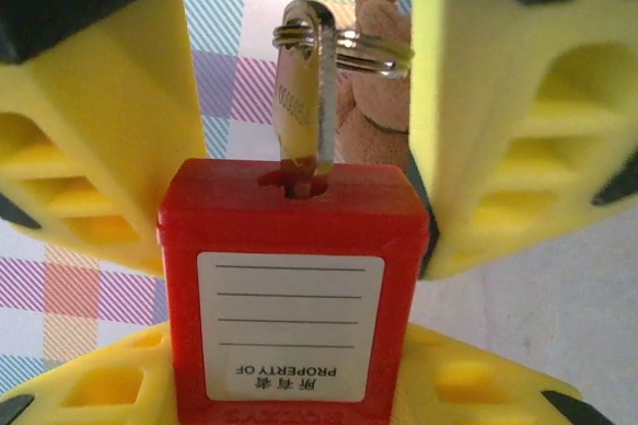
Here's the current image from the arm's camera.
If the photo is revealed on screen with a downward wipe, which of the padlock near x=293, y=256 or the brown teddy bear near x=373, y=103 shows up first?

the brown teddy bear

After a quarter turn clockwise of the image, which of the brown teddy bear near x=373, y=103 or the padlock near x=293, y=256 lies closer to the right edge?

the brown teddy bear

